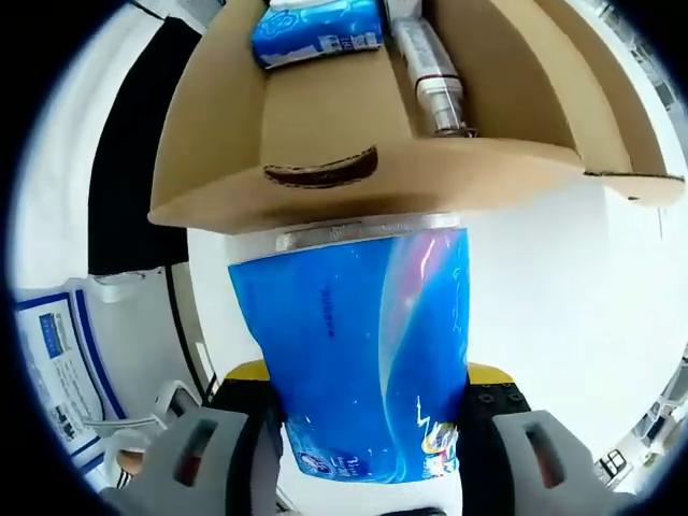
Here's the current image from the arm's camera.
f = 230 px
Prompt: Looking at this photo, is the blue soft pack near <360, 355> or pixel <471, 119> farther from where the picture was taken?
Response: Pixel <471, 119>.

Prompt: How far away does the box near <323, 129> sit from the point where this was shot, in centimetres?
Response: 13.4 centimetres.

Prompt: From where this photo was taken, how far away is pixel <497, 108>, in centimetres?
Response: 7.1 centimetres.

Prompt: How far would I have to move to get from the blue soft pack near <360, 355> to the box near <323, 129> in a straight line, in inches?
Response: 5.5 inches.

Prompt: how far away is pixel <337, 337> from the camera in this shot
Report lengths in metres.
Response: 0.067 metres.

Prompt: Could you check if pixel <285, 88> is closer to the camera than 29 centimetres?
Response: Yes.

